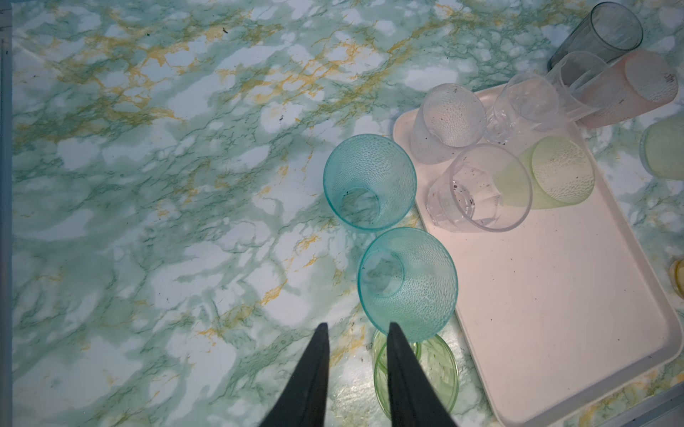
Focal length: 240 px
As far as I can tell, pixel (424, 61) is 371mm from the camera.
Along the camera's viewing axis, pixel (610, 345) is 297mm out.
The distance between the lens and pixel (240, 278) is 282mm.
Along the camera's viewing axis, pixel (207, 16) is 354mm out.
The distance from the camera to pixel (257, 50) is 350mm.
